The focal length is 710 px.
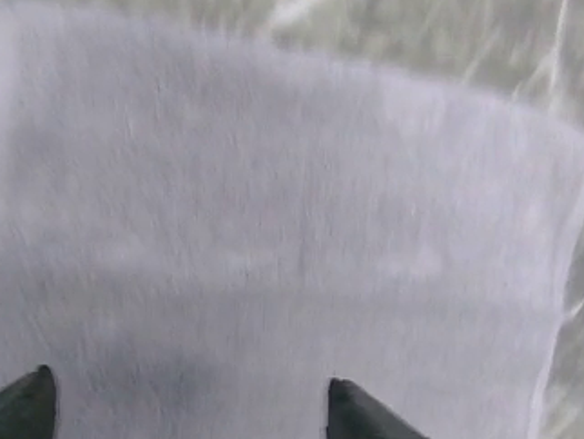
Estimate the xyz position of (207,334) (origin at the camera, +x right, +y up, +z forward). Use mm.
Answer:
(-29, -40, 242)

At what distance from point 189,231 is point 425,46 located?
0.123 metres

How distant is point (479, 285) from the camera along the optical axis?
12.35 inches

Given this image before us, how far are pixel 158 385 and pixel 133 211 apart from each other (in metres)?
0.059

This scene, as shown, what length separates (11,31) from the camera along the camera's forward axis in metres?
0.206

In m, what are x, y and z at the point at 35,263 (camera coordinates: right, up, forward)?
(-0.078, -0.013, 0.210)

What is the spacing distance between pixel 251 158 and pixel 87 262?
6.8cm

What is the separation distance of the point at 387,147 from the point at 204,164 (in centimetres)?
7.9

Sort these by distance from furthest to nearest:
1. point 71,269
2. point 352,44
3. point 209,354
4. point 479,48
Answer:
point 479,48 → point 352,44 → point 209,354 → point 71,269

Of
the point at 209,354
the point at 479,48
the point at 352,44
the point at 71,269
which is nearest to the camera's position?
the point at 71,269

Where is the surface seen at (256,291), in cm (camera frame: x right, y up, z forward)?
(-1.3, -2.6, 25.3)

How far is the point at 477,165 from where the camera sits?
31.0 centimetres

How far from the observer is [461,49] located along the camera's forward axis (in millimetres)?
302

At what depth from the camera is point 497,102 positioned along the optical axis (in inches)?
12.39

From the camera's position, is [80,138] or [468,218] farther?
[468,218]

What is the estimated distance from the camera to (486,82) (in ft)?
1.020

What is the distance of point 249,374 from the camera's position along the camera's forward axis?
0.250 meters

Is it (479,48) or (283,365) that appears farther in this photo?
(479,48)

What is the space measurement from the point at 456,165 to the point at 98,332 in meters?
0.163

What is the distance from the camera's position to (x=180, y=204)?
0.774 feet

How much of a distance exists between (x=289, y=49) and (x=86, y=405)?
5.52 inches

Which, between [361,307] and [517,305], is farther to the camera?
[517,305]

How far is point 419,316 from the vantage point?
0.295 m
